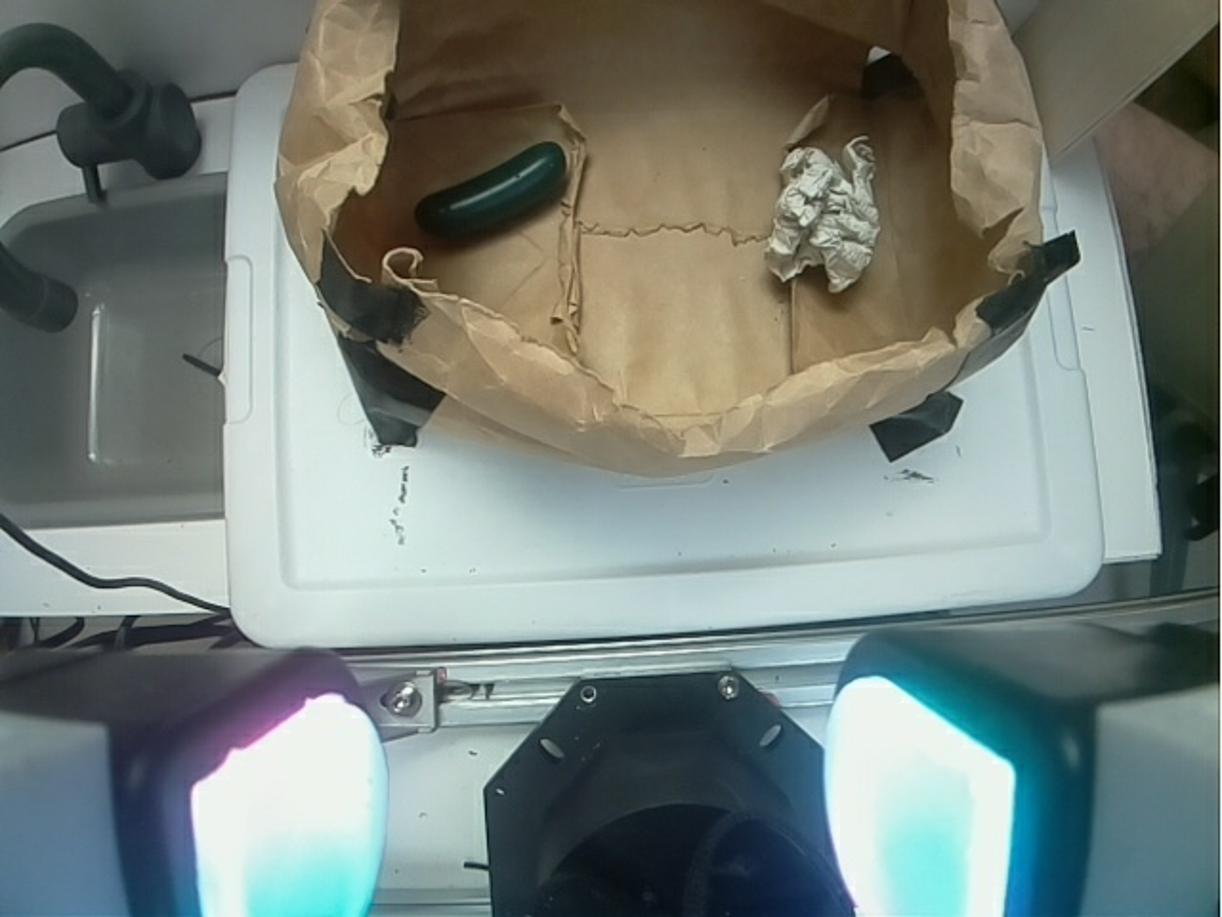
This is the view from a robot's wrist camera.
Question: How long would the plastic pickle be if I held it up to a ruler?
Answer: The actual length of the plastic pickle is close to 0.073 m.

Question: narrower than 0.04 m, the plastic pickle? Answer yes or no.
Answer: yes

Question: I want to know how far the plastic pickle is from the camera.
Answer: The plastic pickle lies at roughly 0.285 m from the camera.

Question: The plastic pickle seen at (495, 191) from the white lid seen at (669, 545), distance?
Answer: The distance of the plastic pickle from the white lid is about 0.180 m.

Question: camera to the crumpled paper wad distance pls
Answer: Along the camera's viewing axis, the crumpled paper wad is 0.262 m out.

